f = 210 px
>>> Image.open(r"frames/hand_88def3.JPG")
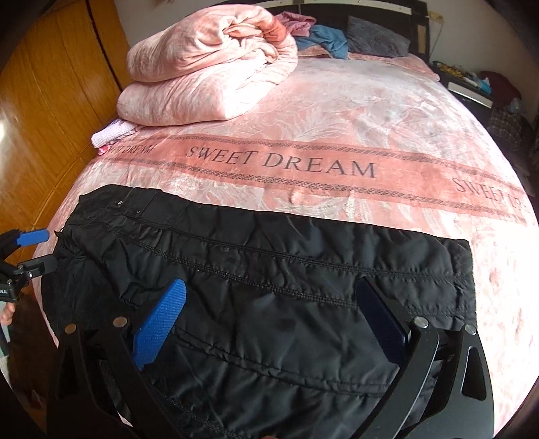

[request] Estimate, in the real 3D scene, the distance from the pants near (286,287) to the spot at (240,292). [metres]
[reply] 0.051 m.
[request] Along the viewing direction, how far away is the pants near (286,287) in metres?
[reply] 0.216 m.
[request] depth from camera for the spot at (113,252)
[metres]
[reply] 0.269 m.
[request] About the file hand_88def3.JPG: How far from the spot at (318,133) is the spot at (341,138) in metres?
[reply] 0.052 m.
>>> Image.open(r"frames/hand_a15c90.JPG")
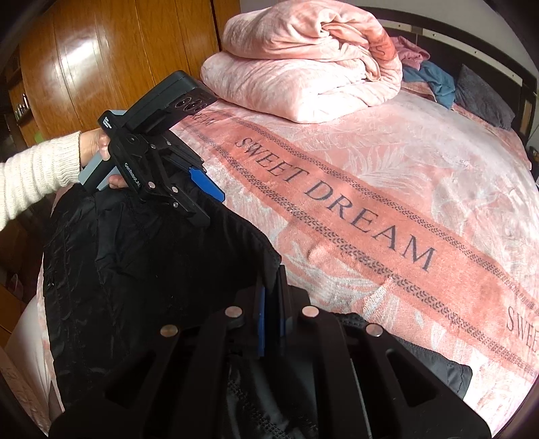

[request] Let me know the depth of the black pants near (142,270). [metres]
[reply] 0.210 m.
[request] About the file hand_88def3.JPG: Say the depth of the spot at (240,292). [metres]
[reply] 0.220 m.
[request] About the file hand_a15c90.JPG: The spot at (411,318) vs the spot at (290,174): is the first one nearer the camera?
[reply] Yes.
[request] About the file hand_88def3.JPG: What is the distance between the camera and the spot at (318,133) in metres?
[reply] 0.403 m.
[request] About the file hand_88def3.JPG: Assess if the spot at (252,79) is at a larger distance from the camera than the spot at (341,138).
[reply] Yes.
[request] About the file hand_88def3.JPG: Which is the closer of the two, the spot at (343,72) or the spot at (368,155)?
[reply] The spot at (368,155).
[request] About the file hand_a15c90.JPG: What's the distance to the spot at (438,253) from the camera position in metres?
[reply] 0.200 m.
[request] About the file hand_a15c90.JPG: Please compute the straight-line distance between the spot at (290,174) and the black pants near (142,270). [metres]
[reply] 0.261 m.
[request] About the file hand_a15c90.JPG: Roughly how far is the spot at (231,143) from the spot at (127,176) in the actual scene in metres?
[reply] 0.305 m.
